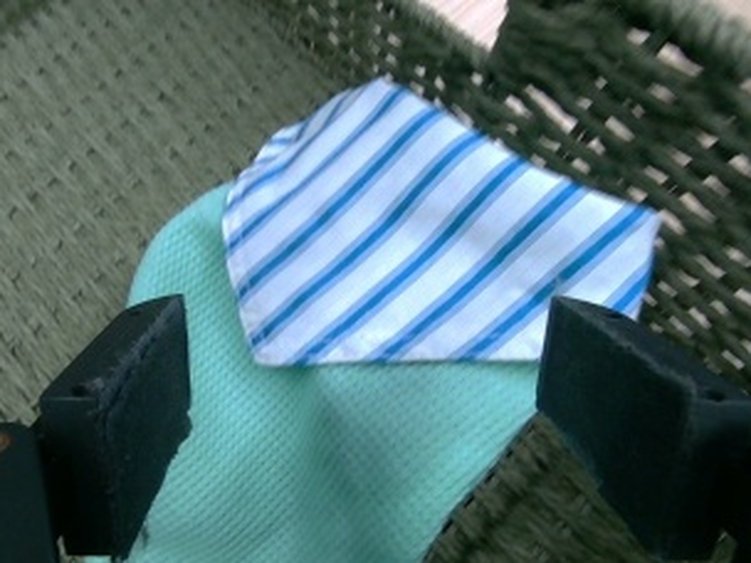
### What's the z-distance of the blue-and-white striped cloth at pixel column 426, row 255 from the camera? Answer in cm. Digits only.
14.2

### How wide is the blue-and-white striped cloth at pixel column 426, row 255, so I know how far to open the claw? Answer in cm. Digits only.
6.6

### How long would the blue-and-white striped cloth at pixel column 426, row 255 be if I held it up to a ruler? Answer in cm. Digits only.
11.7

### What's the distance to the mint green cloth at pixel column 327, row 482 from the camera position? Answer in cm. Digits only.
14.9

